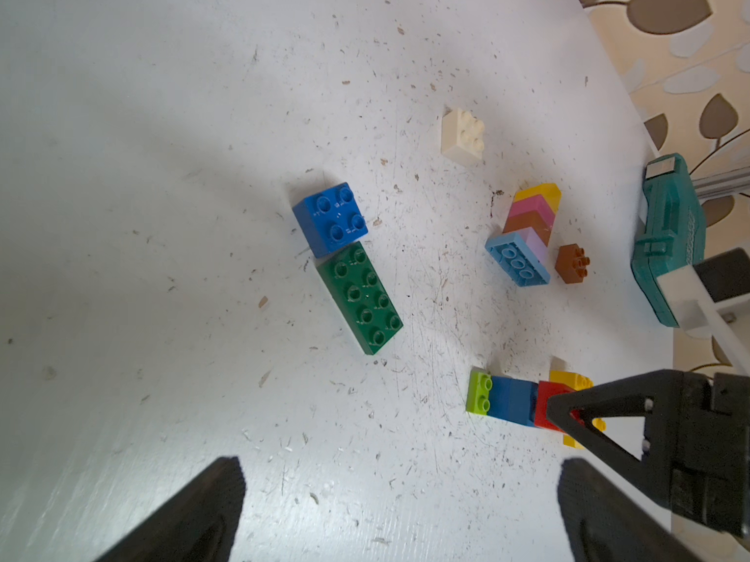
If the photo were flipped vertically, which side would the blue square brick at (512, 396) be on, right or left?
Right.
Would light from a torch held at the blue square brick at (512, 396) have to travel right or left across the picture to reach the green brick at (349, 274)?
Left.
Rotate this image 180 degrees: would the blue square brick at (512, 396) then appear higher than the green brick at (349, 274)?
Yes.
